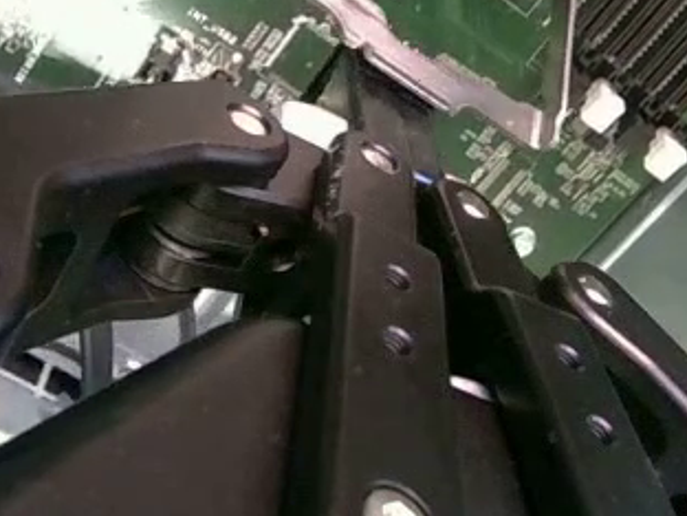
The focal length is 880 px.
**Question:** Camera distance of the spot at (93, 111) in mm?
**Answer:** 100

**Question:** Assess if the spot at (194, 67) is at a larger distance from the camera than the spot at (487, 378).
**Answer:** yes

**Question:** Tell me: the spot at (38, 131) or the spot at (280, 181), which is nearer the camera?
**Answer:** spot at (38, 131)

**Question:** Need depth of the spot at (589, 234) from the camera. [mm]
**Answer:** 230

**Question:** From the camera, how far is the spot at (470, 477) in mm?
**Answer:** 87

